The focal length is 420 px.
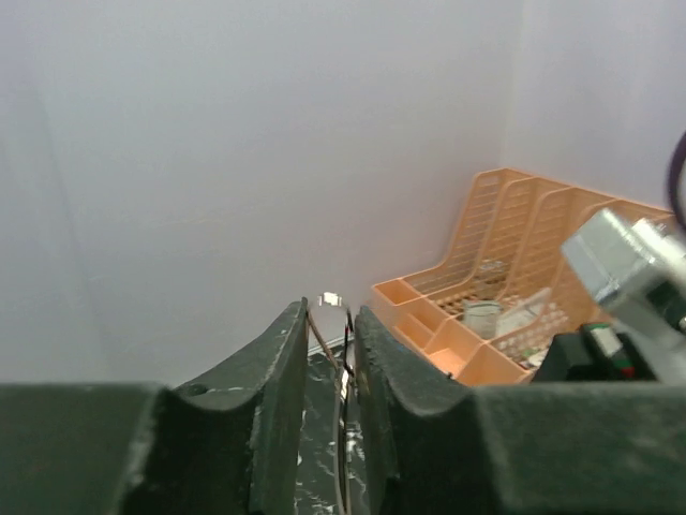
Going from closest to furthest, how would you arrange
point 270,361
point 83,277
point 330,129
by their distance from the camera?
point 270,361
point 83,277
point 330,129

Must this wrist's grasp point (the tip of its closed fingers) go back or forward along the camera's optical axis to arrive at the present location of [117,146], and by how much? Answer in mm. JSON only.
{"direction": "forward", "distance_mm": 399}

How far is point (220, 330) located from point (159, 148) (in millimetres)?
308

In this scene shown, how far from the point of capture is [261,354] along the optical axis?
9.5 centimetres

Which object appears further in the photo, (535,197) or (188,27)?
(535,197)

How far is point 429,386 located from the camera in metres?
0.077

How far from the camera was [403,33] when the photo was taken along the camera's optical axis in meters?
0.673

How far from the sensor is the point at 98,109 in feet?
1.718

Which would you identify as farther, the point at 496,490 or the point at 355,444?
the point at 355,444

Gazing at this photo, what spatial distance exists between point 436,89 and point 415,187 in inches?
6.94

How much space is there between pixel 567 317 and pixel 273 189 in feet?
1.776

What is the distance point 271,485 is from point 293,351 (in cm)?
3.4

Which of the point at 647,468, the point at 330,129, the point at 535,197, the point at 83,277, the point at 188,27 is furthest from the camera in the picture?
the point at 535,197

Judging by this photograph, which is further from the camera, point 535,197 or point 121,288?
point 535,197

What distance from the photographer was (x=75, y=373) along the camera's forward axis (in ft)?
2.022

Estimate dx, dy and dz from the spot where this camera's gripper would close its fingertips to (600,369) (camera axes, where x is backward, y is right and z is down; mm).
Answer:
(-25, 113, 27)

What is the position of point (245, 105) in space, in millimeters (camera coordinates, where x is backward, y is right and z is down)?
(-606, -129, -224)

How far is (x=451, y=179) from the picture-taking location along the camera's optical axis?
0.837m

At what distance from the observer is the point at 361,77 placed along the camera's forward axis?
0.671 m

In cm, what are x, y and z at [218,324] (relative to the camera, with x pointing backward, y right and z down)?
(-70.3, -19.6, 10.7)

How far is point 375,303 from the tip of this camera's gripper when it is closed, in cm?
68.1

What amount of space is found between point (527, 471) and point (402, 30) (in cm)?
75.3

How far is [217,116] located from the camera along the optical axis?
59.3 cm

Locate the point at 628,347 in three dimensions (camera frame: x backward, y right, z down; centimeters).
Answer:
(-17.3, 12.2, 3.6)

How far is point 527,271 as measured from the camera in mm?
757

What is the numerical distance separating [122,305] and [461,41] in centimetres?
70.5

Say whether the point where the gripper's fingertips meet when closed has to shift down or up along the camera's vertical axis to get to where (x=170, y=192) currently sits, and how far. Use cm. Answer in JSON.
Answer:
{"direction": "up", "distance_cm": 11.7}
